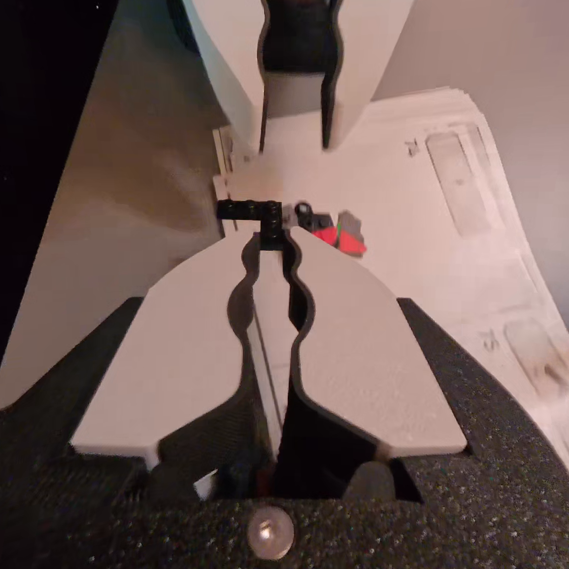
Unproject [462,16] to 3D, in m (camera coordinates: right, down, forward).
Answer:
(0.099, -0.150, 0.214)

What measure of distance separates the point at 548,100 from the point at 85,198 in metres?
0.239

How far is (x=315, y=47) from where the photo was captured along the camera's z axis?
0.194 meters

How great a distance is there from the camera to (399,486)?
64 mm

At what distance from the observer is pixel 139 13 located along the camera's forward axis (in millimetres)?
208

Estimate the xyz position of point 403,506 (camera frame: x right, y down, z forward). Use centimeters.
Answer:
(1.6, 2.9, 5.5)

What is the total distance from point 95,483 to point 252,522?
25 millimetres

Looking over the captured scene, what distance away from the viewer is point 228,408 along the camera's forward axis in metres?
0.071

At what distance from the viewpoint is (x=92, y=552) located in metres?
0.050

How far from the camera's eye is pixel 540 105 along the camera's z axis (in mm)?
202

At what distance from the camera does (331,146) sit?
0.145 m

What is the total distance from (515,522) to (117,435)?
0.060 meters

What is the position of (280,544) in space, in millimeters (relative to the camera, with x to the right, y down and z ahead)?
(-1, 34, 55)

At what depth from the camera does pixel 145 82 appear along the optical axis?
0.199 metres

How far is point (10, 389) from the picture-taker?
0.165 meters
